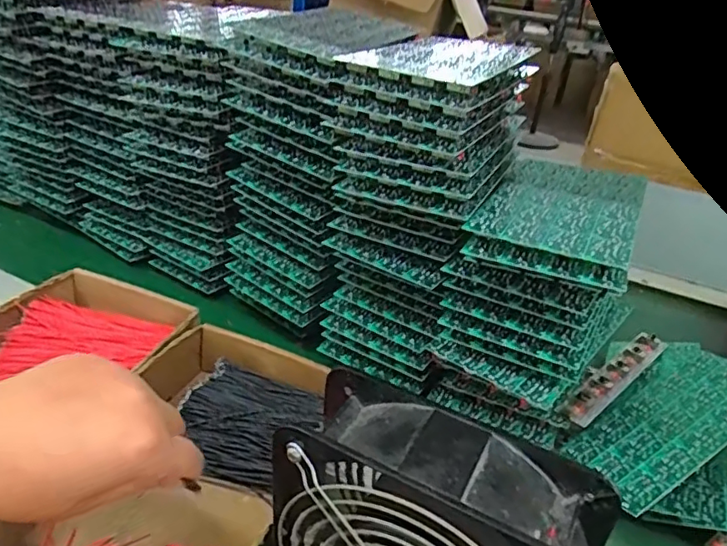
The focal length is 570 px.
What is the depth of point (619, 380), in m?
0.484
